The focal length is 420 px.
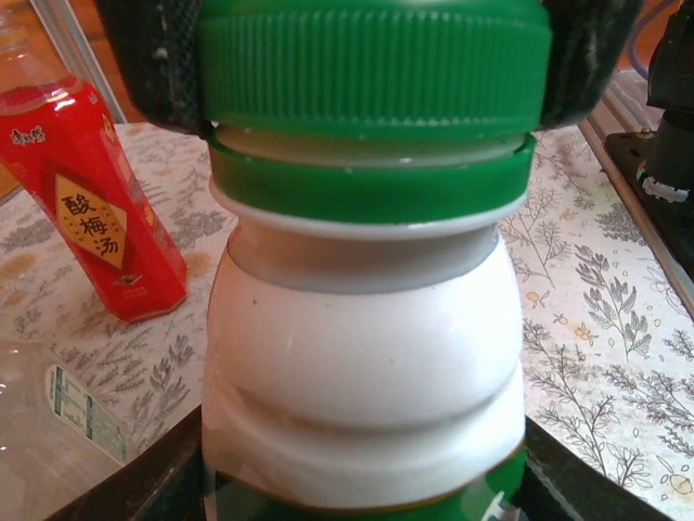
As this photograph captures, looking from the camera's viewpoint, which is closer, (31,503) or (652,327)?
(31,503)

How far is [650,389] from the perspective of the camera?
9.59 inches

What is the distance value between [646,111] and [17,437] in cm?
62.9

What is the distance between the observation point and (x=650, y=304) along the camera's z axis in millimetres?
288

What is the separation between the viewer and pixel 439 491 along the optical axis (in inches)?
1.92

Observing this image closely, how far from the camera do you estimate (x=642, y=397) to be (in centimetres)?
24.0

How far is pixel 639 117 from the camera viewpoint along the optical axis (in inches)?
18.91

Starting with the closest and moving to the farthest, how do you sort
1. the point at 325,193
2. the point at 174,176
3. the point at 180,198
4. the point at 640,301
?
the point at 325,193
the point at 640,301
the point at 180,198
the point at 174,176

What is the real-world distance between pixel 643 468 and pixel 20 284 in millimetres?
508

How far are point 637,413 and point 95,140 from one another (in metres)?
0.355

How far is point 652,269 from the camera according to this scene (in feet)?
1.019

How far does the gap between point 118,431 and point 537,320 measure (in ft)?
0.896

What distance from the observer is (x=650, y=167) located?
36.2 cm

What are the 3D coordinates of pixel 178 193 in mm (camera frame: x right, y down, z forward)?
(-198, -77, 493)

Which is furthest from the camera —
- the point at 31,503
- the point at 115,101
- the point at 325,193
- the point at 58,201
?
the point at 115,101

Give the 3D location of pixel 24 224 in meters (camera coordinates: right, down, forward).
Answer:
(-0.378, -0.041, 0.489)

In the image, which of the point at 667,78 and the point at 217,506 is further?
the point at 667,78

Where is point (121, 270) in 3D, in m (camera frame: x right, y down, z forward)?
(-0.165, 0.008, 0.307)

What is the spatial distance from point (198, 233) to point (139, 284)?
11.7cm

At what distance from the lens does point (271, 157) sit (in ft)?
0.141

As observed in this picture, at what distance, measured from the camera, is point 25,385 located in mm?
182

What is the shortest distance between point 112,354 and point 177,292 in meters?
0.065

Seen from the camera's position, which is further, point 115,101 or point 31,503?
point 115,101
